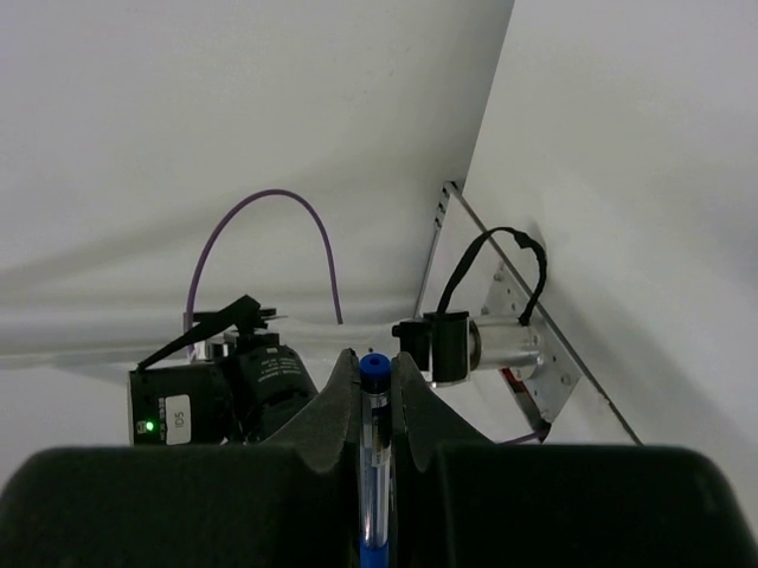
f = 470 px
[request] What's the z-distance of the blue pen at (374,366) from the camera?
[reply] 12.4 cm.
